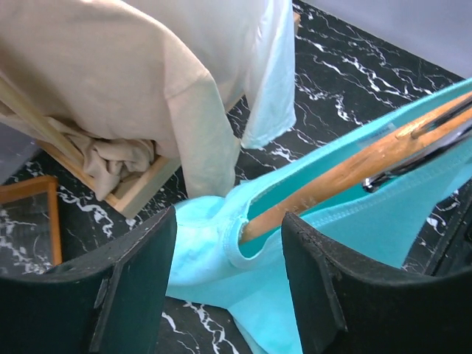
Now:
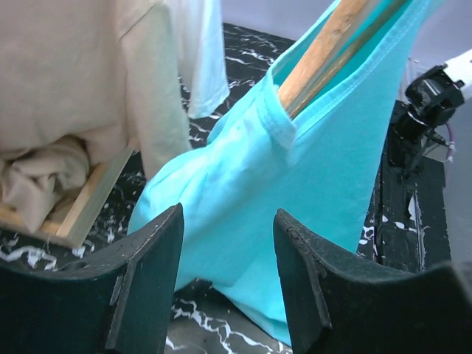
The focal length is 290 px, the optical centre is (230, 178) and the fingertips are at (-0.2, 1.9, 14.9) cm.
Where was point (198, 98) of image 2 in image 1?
[251, 133]
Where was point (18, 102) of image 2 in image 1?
[96, 113]
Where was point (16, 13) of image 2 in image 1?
[93, 64]
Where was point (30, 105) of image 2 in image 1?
[104, 117]
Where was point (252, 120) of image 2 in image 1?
[222, 233]
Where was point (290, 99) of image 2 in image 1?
[253, 236]
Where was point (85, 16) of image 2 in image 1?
[143, 74]
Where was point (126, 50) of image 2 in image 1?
[170, 109]
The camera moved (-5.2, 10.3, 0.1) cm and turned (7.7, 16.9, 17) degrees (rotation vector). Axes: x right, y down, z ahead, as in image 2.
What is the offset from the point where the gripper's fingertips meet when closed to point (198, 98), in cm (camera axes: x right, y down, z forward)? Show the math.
Match in image 1: (251, 133)
Lens distortion: small
With the camera's turn undone = (251, 133) rotated by (-7.7, -16.9, -17) degrees = (157, 180)
Parallax in y = 180 − 98 = 82 px
Pixels from centre = 180 − 178 = 2 px
Depth = (focal length × move down − pixels from centre × move ahead) ÷ parallax = (290 × 10.3 − 2 × 0.1) ÷ 82 = (2987 − 0.2) ÷ 82 = 2986.8 ÷ 82 = 36.4 cm
Right of the camera = (x − centre x) × depth ÷ focal length = (198 − 230) × 36.4 ÷ 290 = -4.0 cm
Down from the camera = (y − centre y) × depth ÷ focal length = (98 − 178) × 36.4 ÷ 290 = -10.0 cm
Offset = (right, down, depth) − fingertips = (-4.0, -10.0, 36.4) − (-0.2, 1.9, 14.9) = (-3.8, -11.9, 21.5) cm
Would closing now pinch that exact spot? no
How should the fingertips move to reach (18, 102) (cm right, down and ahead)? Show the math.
Match in image 1: (96, 113)
Lens distortion: small
With the camera's turn undone = (96, 113) rotated by (-7.7, -16.9, -17) degrees = (-36, 208)
Parallax in y = 208 − 102 = 106 px
Pixels from centre = 208 − 178 = 30 px
Depth = (focal length × move down − pixels from centre × move ahead) ÷ parallax = (290 × 10.3 − 30 × 0.1) ÷ 106 = (2987 − 3) ÷ 106 = 2984 ÷ 106 = 28.2 cm
Right of the camera ≈ -21.0 cm
Down from the camera ≈ -7.5 cm
Offset = (right, down, depth) − fingertips = (-21.0, -7.5, 28.2) − (-0.2, 1.9, 14.9) = (-20.8, -9.4, 13.3) cm
Would closing now pinch that exact spot? no
